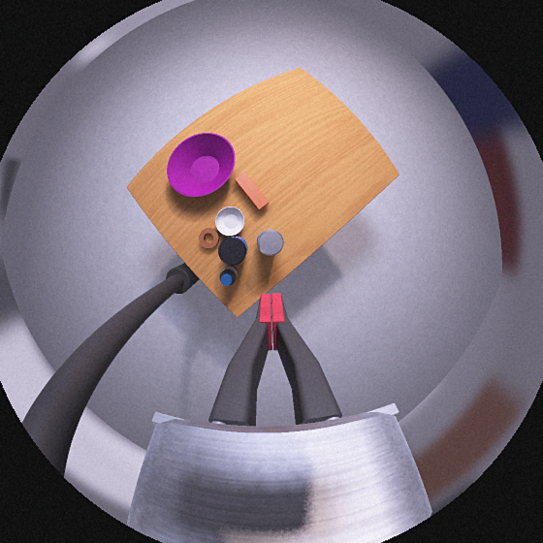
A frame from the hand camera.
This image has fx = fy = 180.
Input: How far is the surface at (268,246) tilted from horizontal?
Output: 1 degree
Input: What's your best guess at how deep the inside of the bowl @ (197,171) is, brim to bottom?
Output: 6.1 cm
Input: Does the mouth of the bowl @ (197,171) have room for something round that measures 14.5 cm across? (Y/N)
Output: Y
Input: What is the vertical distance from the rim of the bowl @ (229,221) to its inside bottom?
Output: 2.7 cm
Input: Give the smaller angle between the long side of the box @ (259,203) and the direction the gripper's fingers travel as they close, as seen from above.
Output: 55 degrees
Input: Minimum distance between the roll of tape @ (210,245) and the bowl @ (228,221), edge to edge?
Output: 1.0 cm
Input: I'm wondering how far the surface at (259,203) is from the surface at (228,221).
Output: 11.3 cm
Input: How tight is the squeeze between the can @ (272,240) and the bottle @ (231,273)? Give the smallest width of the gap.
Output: 9.8 cm
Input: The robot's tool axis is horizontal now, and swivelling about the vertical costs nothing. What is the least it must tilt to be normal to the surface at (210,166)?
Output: 90 degrees
